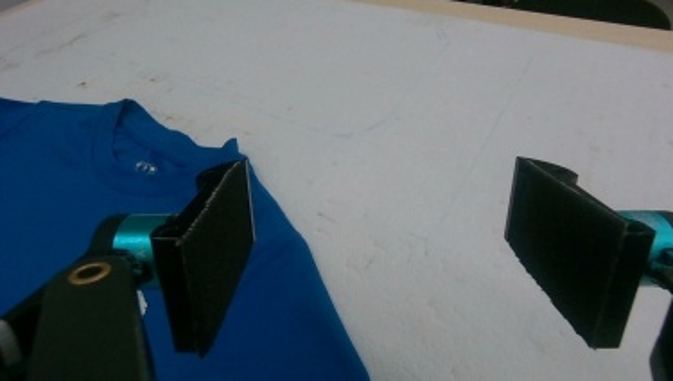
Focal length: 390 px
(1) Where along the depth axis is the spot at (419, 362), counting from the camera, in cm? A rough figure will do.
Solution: 17
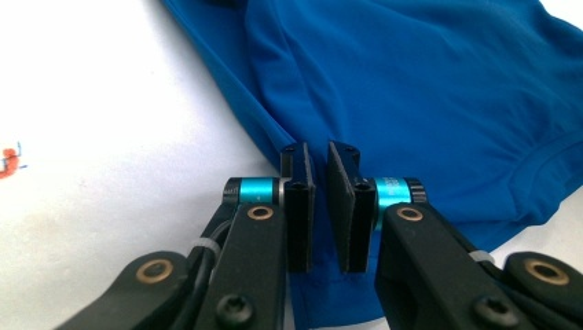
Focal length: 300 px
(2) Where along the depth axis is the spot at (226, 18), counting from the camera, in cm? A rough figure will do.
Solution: 13
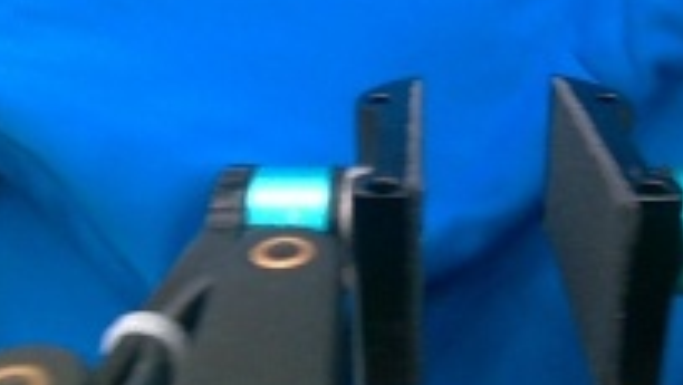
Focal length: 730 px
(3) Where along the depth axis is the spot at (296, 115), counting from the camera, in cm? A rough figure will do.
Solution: 14
